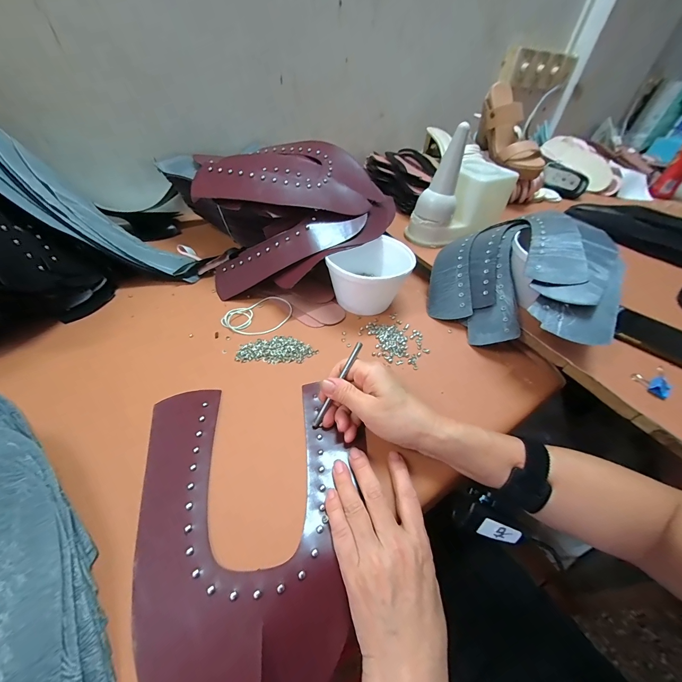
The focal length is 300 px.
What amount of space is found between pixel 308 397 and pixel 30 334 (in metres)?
0.353

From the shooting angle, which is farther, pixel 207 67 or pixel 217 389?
pixel 207 67

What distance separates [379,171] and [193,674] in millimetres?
813

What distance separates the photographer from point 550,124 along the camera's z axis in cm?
106.1

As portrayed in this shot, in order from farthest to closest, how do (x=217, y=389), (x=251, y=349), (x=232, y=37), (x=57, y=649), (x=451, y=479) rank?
(x=232, y=37) > (x=251, y=349) > (x=217, y=389) > (x=451, y=479) > (x=57, y=649)

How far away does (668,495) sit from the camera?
25.6cm

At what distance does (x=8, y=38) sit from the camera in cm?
39.7

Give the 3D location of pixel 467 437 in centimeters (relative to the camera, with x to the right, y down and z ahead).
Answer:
(11.5, 8.7, 27.2)

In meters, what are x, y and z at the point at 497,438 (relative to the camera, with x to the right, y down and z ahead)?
(0.144, 0.090, 0.277)

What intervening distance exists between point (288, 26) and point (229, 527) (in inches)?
31.48

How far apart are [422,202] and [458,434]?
41.9 centimetres

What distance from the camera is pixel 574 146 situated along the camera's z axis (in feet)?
2.973

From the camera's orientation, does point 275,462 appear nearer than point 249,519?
No

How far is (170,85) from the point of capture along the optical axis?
0.515m

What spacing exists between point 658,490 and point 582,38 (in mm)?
1402

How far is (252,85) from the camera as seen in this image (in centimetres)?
57.7

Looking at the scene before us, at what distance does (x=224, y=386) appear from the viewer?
34.8cm

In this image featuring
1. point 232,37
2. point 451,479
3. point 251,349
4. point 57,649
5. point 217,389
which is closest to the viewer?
point 57,649

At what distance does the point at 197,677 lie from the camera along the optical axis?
194 mm

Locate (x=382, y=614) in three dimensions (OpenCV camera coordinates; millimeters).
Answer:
(29, 193, 212)

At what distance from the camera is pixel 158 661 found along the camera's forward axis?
197 mm

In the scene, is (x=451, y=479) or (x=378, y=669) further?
(x=451, y=479)

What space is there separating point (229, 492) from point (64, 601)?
0.116m
